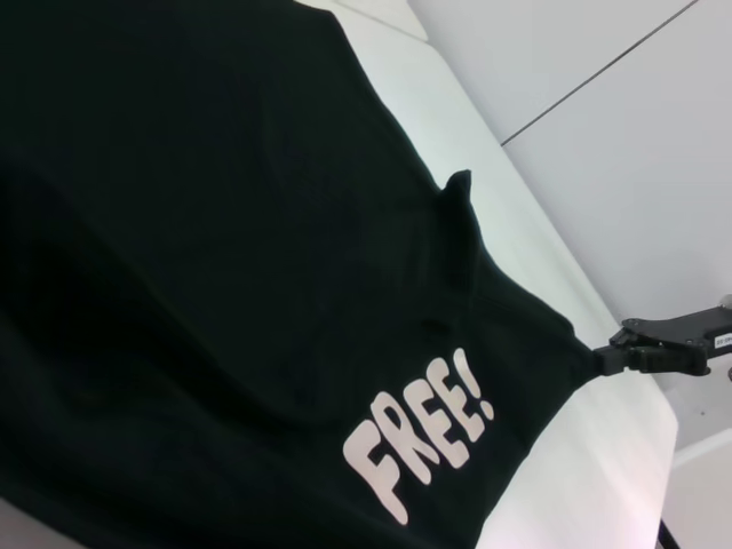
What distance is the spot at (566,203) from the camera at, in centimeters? 92.3 centimeters
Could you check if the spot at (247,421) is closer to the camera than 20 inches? Yes
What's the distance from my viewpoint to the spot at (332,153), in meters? 0.473 meters
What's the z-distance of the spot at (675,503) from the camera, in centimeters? 231.2 centimeters
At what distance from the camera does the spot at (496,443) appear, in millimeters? 456 millimeters
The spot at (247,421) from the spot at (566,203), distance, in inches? 28.3 inches
